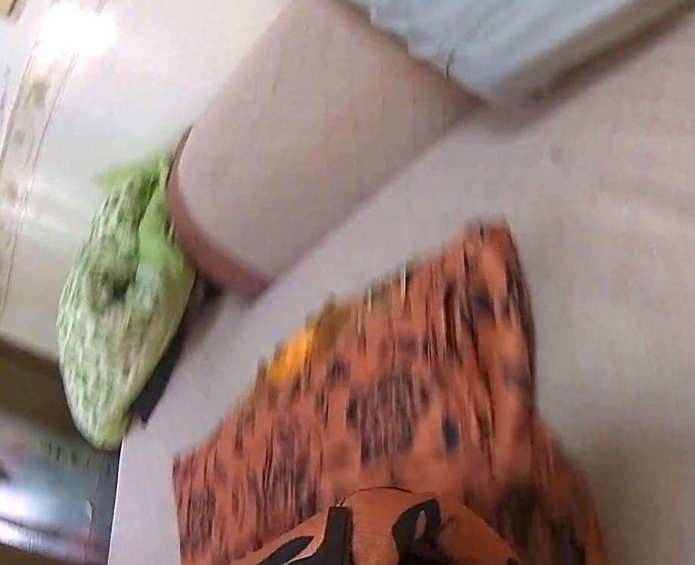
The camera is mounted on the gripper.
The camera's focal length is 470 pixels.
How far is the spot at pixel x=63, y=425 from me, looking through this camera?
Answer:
119.6 cm
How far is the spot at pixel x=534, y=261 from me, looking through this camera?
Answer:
31.3 cm
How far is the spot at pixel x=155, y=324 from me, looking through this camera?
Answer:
66.8 cm
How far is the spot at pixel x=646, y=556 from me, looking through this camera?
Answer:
15.9 cm
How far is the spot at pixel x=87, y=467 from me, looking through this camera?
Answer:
117.9 cm
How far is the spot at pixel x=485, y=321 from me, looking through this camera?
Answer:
28.8 cm
